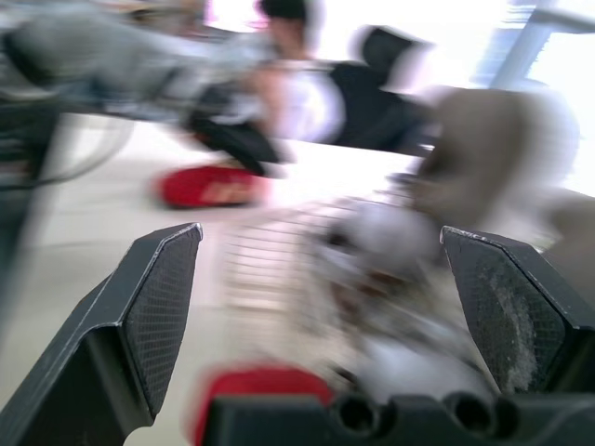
From the lens, the surface at 535,130 is about 22.5 cm away.
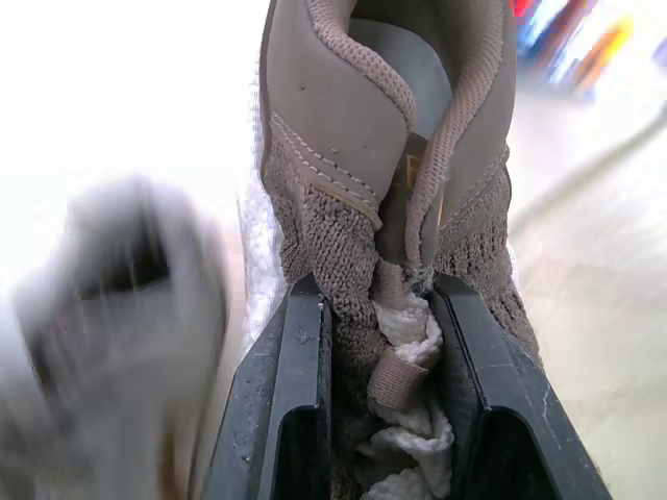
From the lens, the surface at 378,310 is about 7.8 cm away.
